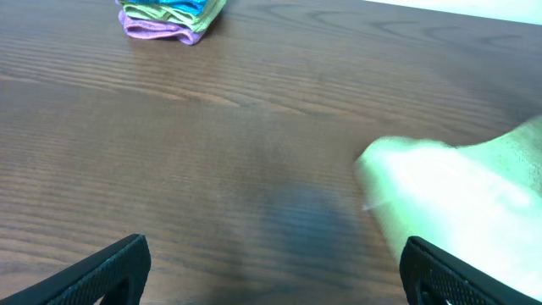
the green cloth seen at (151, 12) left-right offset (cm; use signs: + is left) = +15
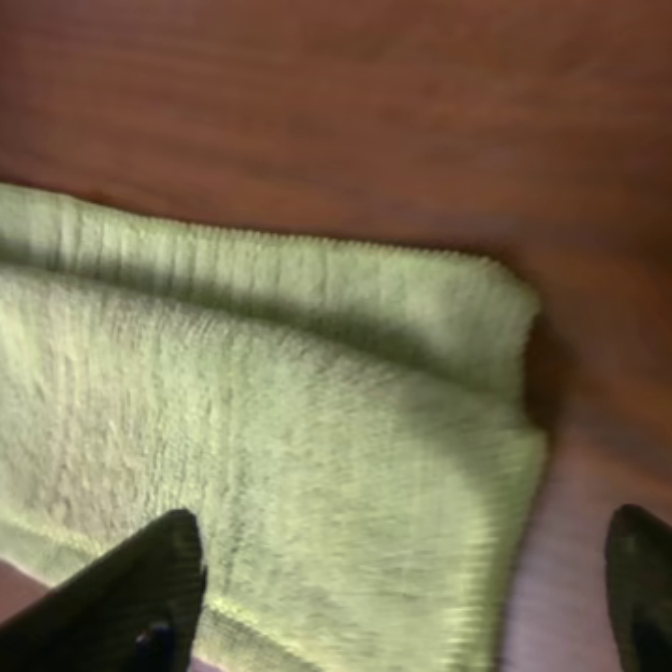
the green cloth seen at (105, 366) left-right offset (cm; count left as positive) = +9
